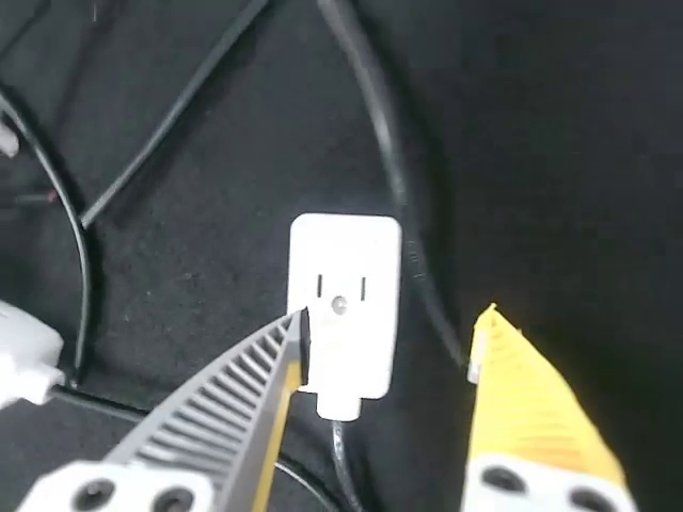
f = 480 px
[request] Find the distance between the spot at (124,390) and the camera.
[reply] 6 inches.
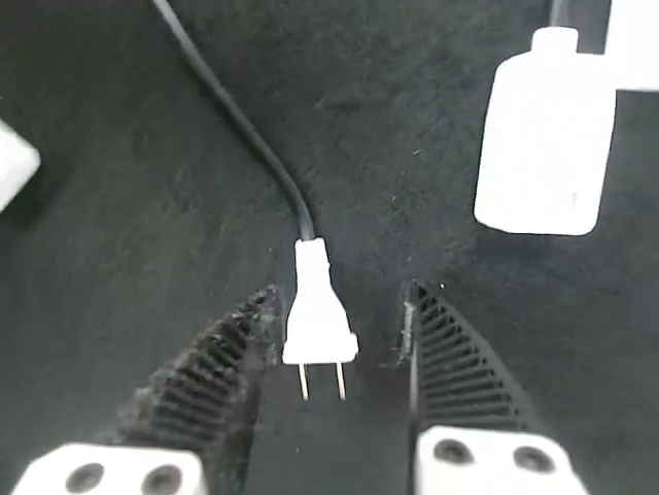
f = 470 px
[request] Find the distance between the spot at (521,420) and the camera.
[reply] 3 inches.
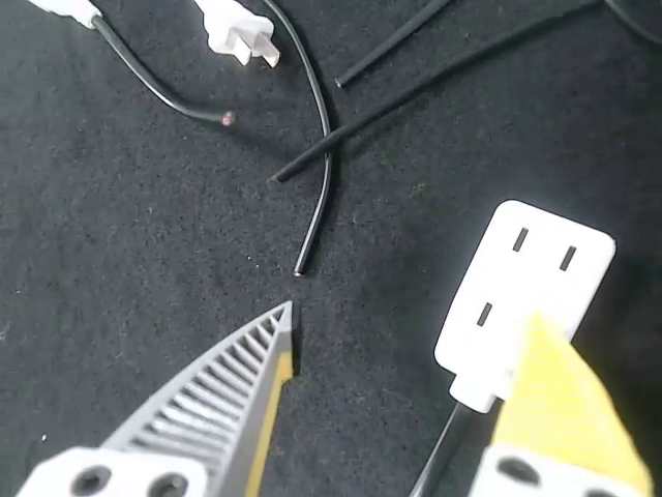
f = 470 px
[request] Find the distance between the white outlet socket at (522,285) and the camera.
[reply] 5 inches.
